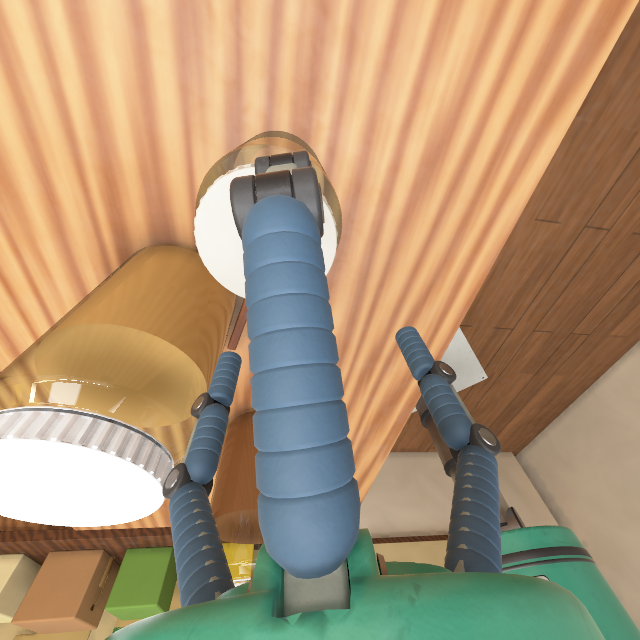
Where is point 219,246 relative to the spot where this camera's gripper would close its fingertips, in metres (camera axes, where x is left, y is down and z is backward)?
(0.061, -0.038, -0.009)

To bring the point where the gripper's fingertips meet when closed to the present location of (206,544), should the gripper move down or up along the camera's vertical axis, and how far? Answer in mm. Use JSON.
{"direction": "down", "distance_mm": 91}

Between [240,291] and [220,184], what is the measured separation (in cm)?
7.2

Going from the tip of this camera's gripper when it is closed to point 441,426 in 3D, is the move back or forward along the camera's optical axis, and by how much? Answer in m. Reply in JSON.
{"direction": "back", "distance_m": 0.039}

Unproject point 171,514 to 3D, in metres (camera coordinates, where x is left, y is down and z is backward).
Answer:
(0.062, 0.081, -0.117)

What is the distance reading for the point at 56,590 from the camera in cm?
113.3

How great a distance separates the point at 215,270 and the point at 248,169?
0.070 metres

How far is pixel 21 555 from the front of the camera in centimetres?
120.7

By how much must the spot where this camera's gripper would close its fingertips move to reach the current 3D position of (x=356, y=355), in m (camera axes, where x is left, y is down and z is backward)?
(-0.076, 0.078, -0.359)

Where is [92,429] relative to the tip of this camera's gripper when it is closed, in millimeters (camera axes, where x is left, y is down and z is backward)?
(143, 82, -6)

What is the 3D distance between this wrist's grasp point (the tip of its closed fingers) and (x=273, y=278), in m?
0.129

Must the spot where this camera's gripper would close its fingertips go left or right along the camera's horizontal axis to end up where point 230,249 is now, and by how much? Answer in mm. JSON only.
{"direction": "left", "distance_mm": 54}

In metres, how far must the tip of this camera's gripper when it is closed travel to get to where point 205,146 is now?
0.266

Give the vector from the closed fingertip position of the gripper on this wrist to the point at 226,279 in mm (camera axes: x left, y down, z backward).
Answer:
(61, -19, -23)

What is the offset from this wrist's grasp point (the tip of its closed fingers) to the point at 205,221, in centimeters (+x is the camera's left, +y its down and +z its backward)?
(6.6, -5.1, 0.1)

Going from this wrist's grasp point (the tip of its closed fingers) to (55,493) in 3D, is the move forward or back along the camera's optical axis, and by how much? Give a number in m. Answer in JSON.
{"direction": "forward", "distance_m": 0.027}

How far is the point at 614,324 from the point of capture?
164.7cm

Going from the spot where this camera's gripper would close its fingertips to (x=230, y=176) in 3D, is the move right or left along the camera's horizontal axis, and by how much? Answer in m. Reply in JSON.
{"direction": "left", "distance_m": 0.046}

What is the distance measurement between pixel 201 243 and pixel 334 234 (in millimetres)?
87

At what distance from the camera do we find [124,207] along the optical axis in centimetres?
34.9
